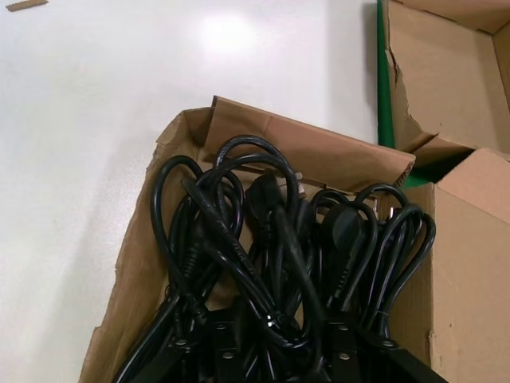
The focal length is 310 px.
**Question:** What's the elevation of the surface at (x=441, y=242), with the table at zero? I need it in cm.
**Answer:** 3.5 centimeters

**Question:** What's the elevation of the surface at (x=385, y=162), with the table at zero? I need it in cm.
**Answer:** 4.4 centimeters

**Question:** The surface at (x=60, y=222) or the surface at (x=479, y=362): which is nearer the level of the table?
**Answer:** the surface at (x=60, y=222)

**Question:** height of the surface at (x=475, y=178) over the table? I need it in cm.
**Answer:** 4.6 centimeters

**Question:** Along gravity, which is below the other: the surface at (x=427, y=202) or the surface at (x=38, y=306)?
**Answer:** the surface at (x=38, y=306)

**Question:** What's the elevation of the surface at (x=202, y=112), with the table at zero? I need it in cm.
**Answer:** 4.9 centimeters

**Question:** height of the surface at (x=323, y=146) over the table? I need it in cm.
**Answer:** 4.5 centimeters

